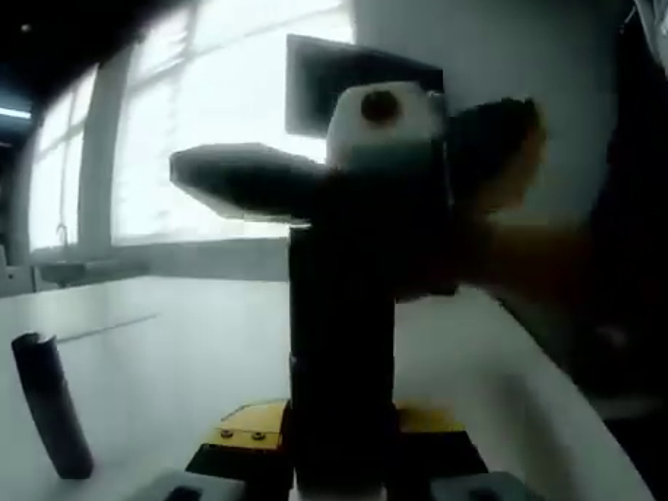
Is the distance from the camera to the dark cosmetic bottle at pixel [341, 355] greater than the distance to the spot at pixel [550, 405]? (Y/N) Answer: N
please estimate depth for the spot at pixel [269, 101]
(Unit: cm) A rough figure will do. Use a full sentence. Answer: The camera sees the spot at pixel [269, 101] at a depth of 142 cm.
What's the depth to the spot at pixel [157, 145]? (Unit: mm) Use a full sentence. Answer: The distance from the camera to the spot at pixel [157, 145] is 1668 mm.
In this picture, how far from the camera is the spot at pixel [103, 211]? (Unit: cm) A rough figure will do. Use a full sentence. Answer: In camera coordinates, the spot at pixel [103, 211] has a depth of 188 cm.
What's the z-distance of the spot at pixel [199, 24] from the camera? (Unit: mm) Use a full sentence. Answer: The spot at pixel [199, 24] has a depth from the camera of 1548 mm.
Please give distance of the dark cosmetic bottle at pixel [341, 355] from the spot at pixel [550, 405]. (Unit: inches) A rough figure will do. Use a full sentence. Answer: As the crow flies, the dark cosmetic bottle at pixel [341, 355] to the spot at pixel [550, 405] is 8 in.
